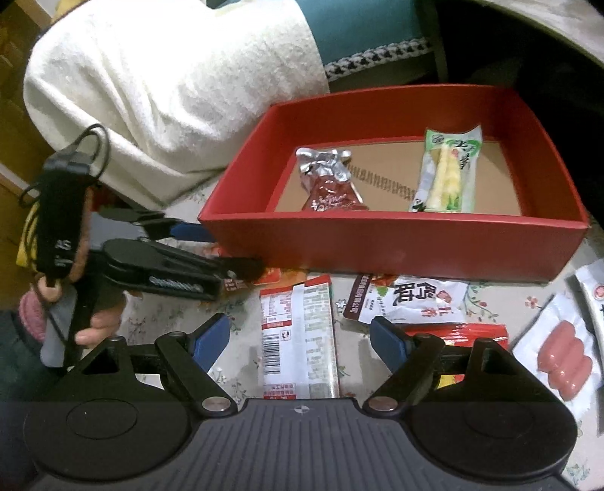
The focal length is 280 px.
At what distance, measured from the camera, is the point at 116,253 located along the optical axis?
0.149 metres

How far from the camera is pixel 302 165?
29.5 cm

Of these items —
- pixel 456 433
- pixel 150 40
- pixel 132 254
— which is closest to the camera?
pixel 456 433

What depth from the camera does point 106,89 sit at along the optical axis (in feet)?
0.750

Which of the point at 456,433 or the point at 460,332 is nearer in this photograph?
the point at 456,433

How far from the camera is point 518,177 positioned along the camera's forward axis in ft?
0.668

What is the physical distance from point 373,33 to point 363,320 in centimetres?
31.0

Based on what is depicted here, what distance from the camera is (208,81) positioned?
0.260 meters

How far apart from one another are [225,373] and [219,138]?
0.259 metres

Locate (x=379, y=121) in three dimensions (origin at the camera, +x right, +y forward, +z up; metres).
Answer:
(0.086, 0.278, 0.148)

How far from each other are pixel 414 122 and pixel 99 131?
14.23 inches

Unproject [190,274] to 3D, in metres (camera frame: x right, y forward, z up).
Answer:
(-0.070, 0.169, -0.012)

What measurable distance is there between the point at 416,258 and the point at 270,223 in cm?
10.1

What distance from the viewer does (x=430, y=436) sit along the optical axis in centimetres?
4.3

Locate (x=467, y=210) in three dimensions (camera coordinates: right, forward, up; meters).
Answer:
(0.135, 0.200, 0.037)

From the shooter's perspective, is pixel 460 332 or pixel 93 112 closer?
pixel 460 332

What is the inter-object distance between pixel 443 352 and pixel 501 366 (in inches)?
0.86

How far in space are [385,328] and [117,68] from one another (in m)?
0.372

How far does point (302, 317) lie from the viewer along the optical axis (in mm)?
220

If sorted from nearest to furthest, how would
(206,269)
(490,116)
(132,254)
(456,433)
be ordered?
(456,433) < (132,254) < (206,269) < (490,116)

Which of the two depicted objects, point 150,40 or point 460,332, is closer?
point 460,332

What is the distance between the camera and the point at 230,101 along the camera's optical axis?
10.93 inches

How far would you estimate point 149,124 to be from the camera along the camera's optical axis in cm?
27.5
